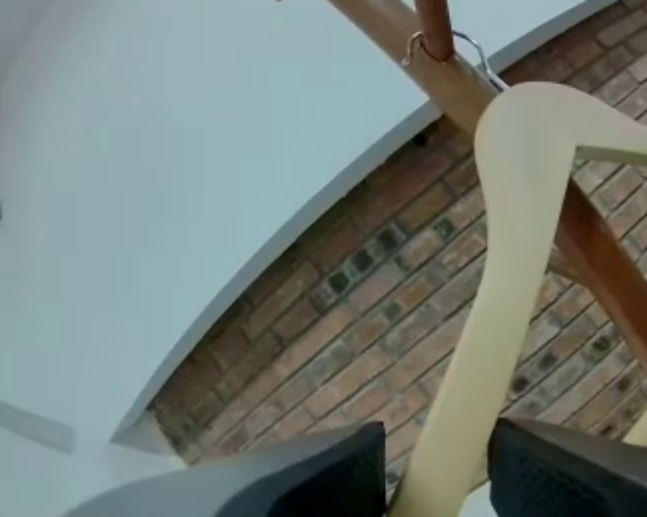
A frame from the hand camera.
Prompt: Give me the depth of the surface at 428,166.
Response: 562 mm

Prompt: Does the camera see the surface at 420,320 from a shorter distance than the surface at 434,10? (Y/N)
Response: N

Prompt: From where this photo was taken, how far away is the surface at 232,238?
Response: 555 mm

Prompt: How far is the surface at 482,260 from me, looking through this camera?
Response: 518 mm

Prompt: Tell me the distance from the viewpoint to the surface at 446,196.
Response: 547 mm

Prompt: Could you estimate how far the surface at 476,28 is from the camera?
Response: 415 mm

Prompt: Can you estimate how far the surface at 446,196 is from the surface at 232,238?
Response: 401 mm

